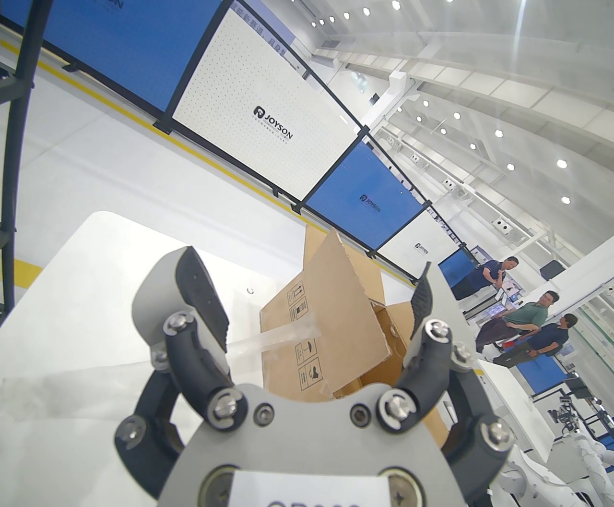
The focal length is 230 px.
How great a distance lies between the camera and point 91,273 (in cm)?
34.3

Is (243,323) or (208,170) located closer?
(243,323)

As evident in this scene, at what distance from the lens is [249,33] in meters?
1.569

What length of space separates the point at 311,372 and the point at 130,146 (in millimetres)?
1902

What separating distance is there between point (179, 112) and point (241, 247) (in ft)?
4.169

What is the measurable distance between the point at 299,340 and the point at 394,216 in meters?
3.039

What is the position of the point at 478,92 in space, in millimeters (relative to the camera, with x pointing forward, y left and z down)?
(4497, -3463, -3379)

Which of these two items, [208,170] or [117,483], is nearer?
[117,483]

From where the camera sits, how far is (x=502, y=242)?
17.873 ft

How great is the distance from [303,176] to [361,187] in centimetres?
71.2

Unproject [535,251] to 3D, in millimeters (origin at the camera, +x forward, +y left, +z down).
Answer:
(5189, -5339, -52)

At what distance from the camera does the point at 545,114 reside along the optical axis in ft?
12.078

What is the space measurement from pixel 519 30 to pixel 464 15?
3.471 ft

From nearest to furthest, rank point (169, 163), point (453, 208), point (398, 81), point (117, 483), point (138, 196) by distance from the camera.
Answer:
point (117, 483), point (138, 196), point (169, 163), point (398, 81), point (453, 208)

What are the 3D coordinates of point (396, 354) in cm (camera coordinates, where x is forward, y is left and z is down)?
(54.2, -20.2, 23.9)

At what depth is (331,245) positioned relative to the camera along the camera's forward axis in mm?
385

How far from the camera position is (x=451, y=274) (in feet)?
14.130

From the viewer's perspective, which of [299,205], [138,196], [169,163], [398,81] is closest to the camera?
[138,196]

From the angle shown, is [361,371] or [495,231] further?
[495,231]

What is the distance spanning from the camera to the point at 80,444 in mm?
222

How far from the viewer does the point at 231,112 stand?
6.241 ft

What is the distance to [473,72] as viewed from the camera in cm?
460.4

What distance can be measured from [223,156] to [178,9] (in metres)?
1.036
